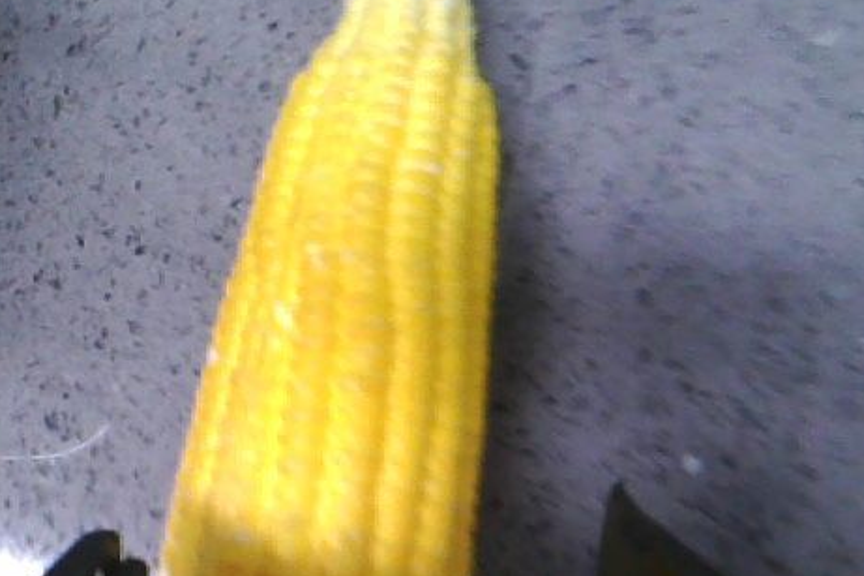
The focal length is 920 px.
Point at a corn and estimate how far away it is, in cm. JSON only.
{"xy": [345, 454], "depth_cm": 13.5}
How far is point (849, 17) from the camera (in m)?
0.190
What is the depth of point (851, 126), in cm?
18.5
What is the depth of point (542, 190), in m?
0.187
